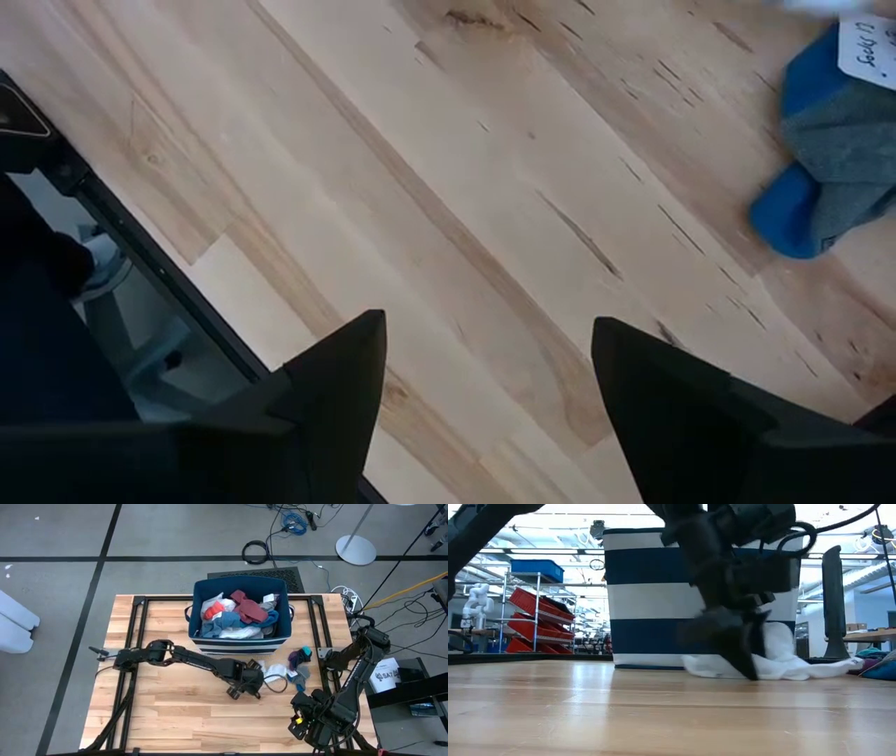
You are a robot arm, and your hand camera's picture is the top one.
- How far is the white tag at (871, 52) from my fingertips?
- approx. 0.216 meters
